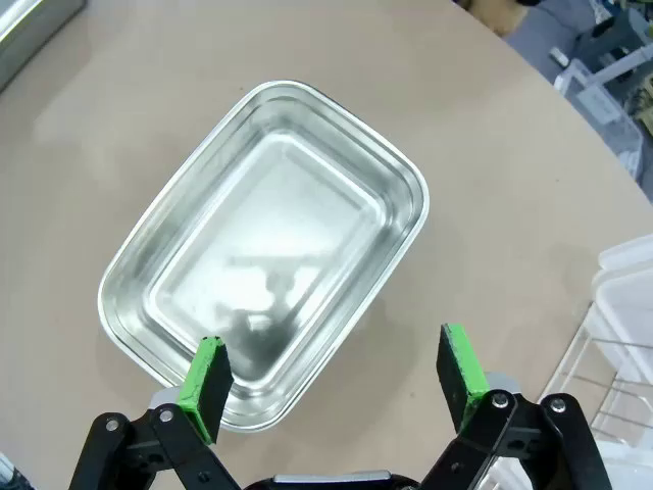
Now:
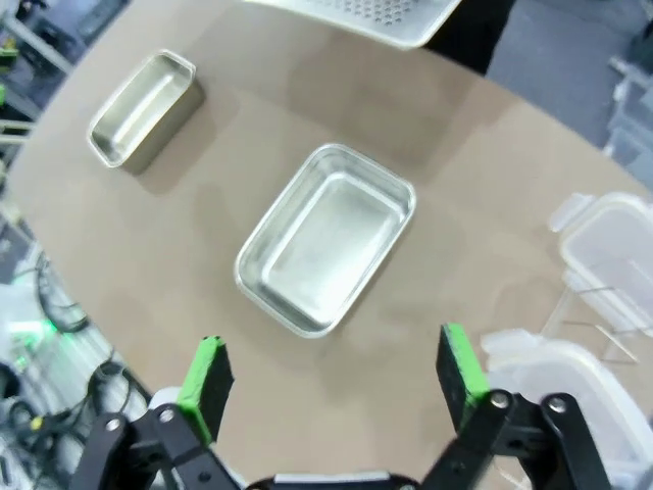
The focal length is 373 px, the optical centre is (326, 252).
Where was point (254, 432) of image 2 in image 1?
out of view
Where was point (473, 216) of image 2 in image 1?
[485, 225]
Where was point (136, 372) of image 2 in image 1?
out of view
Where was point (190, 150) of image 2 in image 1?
[50, 79]
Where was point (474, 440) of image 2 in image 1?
on the gripper
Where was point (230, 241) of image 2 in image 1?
[94, 235]
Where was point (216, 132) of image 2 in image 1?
[93, 51]
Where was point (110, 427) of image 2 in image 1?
on the gripper
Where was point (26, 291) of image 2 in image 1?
out of view
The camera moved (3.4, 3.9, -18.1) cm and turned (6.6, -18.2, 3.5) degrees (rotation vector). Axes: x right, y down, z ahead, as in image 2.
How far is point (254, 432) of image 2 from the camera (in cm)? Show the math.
In image 1: out of view, so can't triangulate
Depth by eye ≈ 40.1 cm
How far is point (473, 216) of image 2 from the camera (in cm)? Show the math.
In image 1: (485, 225)
Lens distortion: too large to triangulate
Depth by eye ≈ 40.2 cm
